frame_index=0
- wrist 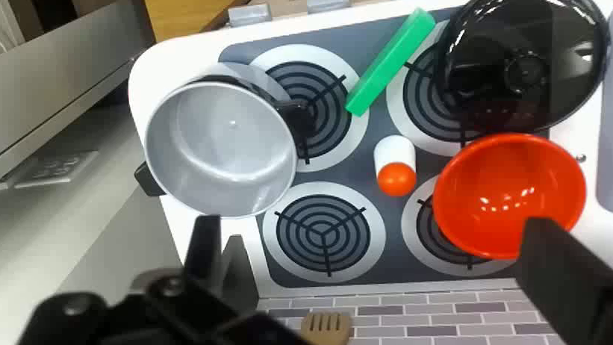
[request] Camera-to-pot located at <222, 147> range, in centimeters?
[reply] 50.7
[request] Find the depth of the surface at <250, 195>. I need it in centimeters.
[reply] 49.1
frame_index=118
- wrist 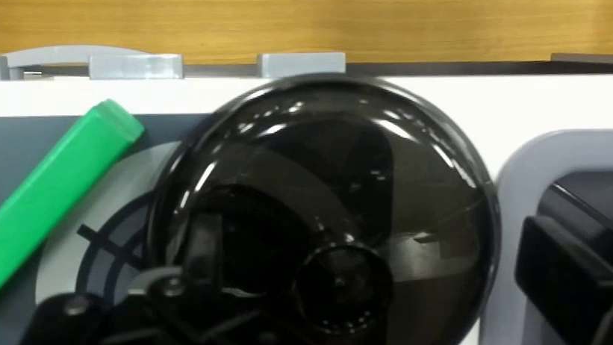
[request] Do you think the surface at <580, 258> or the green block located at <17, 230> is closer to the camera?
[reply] surface at <580, 258>
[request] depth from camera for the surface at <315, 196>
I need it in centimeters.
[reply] 18.0
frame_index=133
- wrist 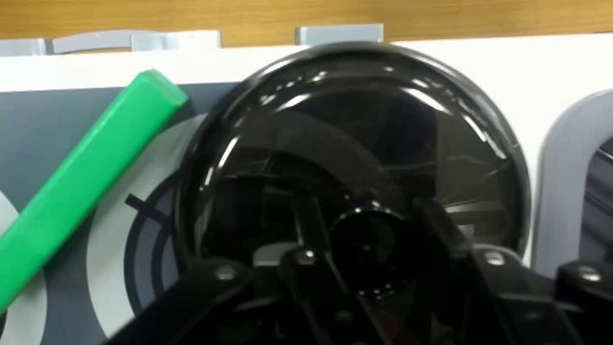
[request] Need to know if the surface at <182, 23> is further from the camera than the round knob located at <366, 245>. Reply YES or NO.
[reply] YES
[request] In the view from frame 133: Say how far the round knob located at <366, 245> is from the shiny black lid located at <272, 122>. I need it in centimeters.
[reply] 4.9
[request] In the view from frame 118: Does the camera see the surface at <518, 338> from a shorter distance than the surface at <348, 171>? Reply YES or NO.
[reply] NO
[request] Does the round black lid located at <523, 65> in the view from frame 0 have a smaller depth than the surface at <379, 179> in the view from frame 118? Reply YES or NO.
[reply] NO
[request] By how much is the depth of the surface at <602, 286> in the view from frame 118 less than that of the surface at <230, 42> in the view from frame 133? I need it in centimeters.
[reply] 55.9
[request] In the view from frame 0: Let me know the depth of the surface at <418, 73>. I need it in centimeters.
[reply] 45.0
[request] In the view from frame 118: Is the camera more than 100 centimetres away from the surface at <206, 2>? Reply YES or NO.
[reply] NO
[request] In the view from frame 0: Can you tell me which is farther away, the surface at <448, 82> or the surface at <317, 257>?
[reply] surface at <317, 257>
